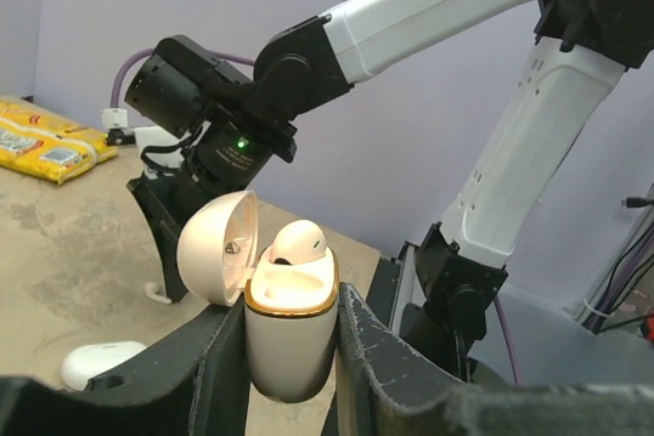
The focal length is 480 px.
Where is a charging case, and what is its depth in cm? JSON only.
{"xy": [289, 299], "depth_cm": 11.2}
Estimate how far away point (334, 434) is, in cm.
40.1
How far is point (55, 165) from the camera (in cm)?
60.2
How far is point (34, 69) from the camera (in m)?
0.854
